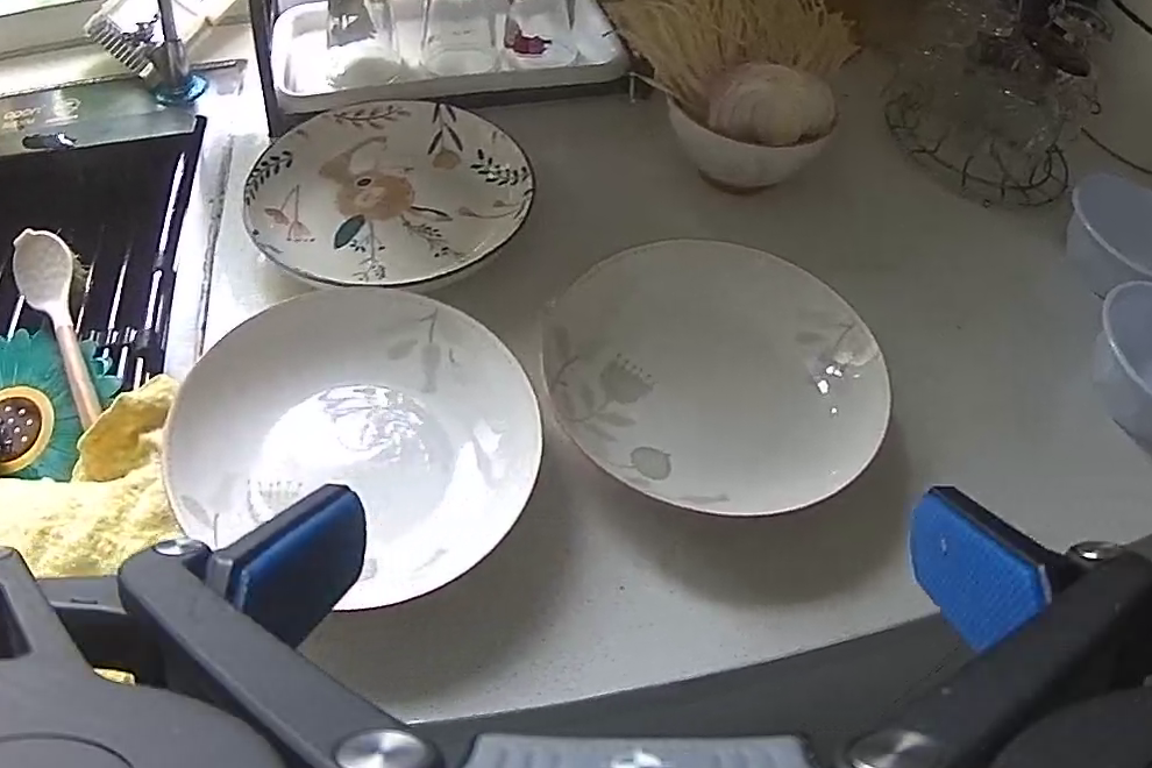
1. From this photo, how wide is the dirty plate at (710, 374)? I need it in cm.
18.8
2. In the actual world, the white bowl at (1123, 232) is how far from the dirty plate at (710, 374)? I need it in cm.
38.7
